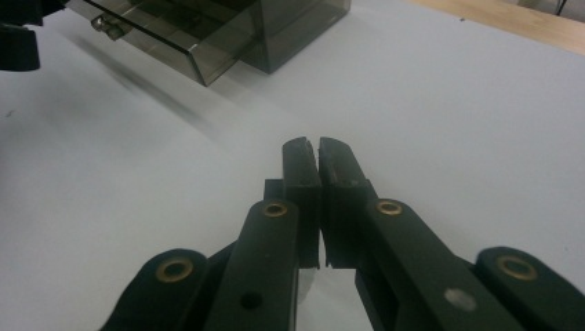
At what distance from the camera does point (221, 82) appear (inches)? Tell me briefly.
The z-distance from the camera to point (221, 82) is 10.8in.
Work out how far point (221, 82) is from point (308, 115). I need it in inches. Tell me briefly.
Measured in 3D, the distance from point (221, 82) to point (308, 115) is 3.6in.
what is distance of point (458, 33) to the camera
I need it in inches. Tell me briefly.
Looking through the camera, point (458, 33) is about 11.5in away.
